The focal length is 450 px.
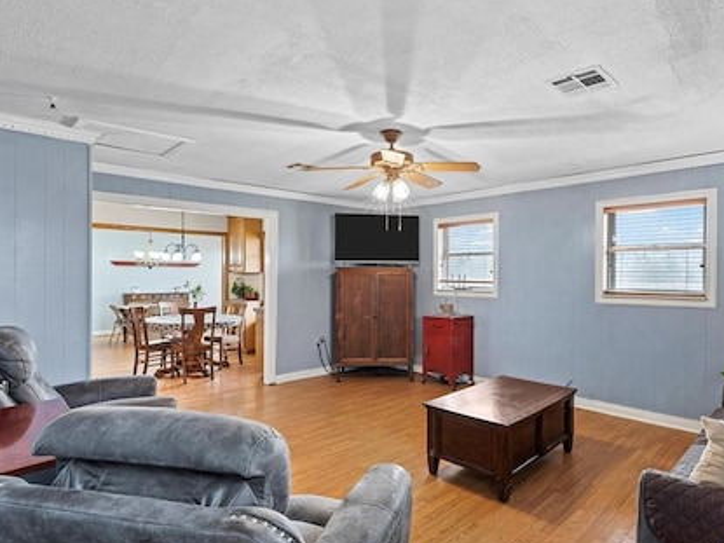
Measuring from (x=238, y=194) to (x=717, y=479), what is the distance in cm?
534

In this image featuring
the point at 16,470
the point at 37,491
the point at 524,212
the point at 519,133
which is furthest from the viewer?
the point at 524,212

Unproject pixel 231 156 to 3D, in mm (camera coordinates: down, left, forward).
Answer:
(-1049, 1133, 4318)

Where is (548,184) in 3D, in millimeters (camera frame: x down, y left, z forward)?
(-984, -2128, 4756)

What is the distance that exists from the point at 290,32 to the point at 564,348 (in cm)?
409

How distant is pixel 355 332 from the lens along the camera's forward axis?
6144mm

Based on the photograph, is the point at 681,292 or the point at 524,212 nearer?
the point at 681,292

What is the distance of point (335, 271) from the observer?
21.2 feet

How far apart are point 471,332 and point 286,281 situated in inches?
99.0

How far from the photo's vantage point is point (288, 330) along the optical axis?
614 centimetres

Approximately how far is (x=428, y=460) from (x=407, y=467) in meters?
0.17

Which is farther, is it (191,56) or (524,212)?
(524,212)

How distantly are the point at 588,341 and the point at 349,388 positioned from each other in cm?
289

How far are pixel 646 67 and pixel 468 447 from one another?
2.51 metres

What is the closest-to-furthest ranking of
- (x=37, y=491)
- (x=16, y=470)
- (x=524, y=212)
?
(x=37, y=491), (x=16, y=470), (x=524, y=212)

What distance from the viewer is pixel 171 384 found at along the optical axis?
6.22 meters

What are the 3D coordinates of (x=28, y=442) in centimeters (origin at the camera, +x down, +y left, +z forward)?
(60, 113, 178)

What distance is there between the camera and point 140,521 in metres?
1.01

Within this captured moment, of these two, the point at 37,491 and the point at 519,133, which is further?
the point at 519,133

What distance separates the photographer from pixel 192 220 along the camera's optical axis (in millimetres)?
10621

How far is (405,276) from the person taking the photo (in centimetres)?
617

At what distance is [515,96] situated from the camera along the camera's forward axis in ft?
8.40

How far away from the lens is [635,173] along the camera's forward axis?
401 cm
